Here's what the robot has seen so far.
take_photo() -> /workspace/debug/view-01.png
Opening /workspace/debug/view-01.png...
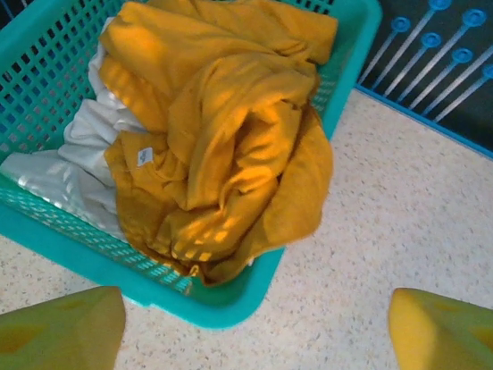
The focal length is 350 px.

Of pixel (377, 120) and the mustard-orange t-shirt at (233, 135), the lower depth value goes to the mustard-orange t-shirt at (233, 135).
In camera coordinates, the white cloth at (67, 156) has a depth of 31.5 cm.
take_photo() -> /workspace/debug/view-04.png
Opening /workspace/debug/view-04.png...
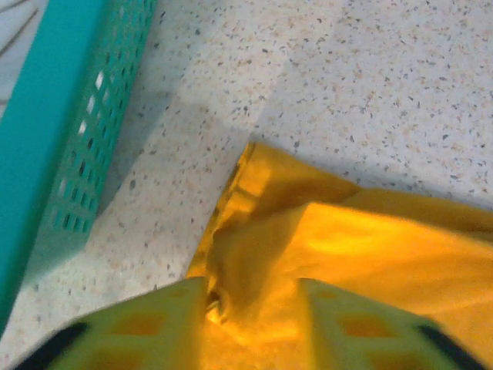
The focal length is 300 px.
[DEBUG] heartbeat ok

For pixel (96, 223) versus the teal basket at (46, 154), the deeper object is pixel (96, 223).
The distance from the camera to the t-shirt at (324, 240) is 15.0 cm.
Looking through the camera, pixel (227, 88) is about 18.2 cm away.
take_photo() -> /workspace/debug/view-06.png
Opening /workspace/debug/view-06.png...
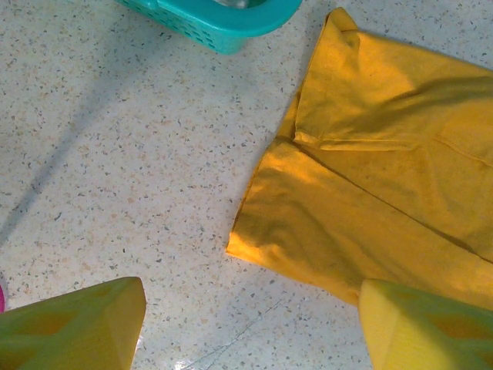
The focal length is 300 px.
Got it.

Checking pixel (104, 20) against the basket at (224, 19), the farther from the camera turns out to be pixel (104, 20).
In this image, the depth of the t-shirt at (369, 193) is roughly 25.0 cm.
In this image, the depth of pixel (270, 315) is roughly 23.9 cm.
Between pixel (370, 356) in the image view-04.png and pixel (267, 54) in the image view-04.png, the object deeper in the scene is pixel (267, 54) in the image view-04.png.
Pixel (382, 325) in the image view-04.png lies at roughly 6.7 cm from the camera.
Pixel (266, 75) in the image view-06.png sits 25.3 cm from the camera.
